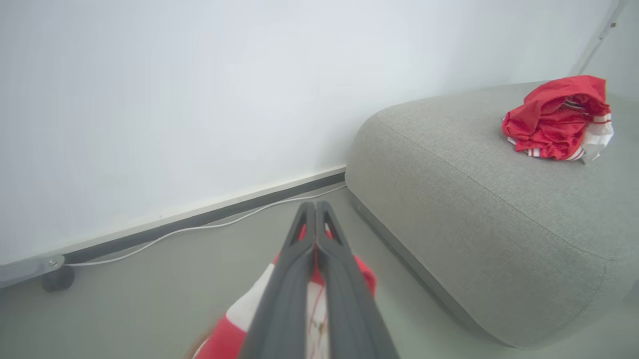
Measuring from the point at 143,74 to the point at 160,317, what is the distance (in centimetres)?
51.8

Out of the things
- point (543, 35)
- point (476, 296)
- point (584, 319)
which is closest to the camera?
point (584, 319)

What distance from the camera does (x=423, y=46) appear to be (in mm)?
729

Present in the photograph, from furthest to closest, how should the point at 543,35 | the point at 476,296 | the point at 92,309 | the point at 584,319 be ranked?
1. the point at 543,35
2. the point at 92,309
3. the point at 476,296
4. the point at 584,319

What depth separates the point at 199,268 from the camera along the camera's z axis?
0.621 m

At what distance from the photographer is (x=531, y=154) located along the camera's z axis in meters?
0.431

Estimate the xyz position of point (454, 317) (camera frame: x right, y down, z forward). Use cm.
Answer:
(31.7, 30.4, 56.9)

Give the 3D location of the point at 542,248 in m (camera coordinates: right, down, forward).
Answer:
(0.325, 0.084, 0.345)

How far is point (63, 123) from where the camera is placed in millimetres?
431

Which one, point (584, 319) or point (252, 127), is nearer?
point (584, 319)

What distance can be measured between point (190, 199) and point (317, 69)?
1.647ft

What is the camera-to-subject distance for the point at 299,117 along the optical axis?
0.688 m

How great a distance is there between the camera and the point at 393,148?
55.2 cm

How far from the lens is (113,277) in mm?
576

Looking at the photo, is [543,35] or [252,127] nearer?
[252,127]

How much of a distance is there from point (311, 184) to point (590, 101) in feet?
2.342

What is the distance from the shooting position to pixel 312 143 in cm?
77.9

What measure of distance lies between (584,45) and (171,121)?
6.776 ft

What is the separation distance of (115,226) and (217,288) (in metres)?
0.329

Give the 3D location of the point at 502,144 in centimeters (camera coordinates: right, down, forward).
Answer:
(35.3, -9.3, 46.3)

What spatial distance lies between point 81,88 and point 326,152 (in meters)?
0.623

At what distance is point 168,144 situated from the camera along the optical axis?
0.559 metres

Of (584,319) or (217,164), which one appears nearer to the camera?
(584,319)
